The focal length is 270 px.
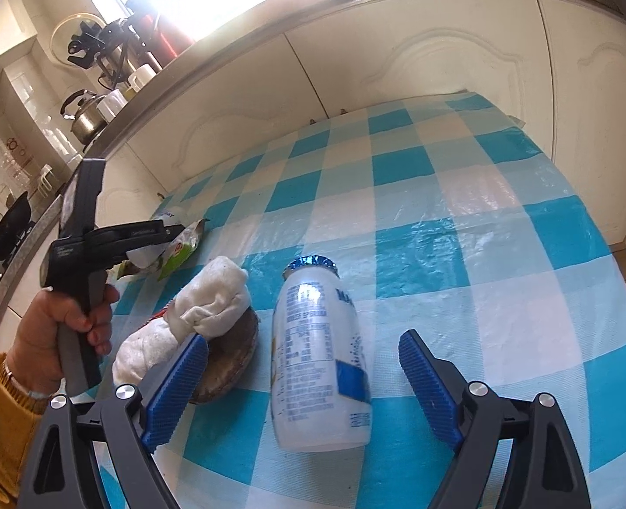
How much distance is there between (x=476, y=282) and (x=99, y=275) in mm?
291

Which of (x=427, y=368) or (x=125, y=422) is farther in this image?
(x=427, y=368)

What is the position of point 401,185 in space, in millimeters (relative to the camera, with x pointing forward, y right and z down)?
(210, 73, -57)

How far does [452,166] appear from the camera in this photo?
19.9cm

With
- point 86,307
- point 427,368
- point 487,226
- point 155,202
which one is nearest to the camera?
point 427,368

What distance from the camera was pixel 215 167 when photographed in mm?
469

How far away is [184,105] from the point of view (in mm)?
384

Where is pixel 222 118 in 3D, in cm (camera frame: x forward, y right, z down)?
(40.5, -15.5, -23.5)

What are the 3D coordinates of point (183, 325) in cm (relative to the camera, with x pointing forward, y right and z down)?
(12.5, -6.7, 3.7)

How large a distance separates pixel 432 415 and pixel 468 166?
7.78 inches

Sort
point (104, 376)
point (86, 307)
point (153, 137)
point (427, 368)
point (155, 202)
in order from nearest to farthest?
point (427, 368)
point (86, 307)
point (104, 376)
point (153, 137)
point (155, 202)

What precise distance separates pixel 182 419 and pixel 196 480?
0.046 meters

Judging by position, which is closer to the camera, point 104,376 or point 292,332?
point 292,332

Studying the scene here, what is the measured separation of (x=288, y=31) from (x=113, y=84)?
2.597 feet

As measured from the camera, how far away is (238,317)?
5.57 inches

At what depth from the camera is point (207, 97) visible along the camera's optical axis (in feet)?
1.224

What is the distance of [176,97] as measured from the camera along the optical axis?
1.213 feet

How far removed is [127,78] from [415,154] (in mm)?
979

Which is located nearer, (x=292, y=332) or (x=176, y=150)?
(x=292, y=332)

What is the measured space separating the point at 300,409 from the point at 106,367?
267mm

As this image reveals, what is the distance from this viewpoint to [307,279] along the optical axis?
127mm

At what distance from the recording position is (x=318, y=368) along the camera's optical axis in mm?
95

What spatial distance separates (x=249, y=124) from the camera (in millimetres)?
411
